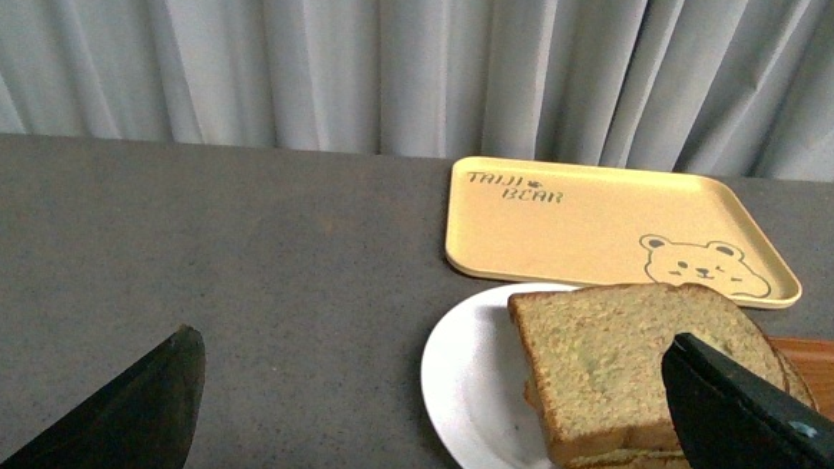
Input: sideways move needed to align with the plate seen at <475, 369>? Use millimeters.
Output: The left/right displacement of the plate seen at <475, 369> relative to the tool tip is 59 millimeters to the right.
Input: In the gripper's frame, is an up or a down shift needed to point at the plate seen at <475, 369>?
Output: In gripper coordinates, the vertical direction toward the plate seen at <475, 369> is down.
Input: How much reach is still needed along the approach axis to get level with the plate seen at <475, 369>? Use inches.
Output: The approach depth from the fingertips to the plate seen at <475, 369> is about 8.6 inches.
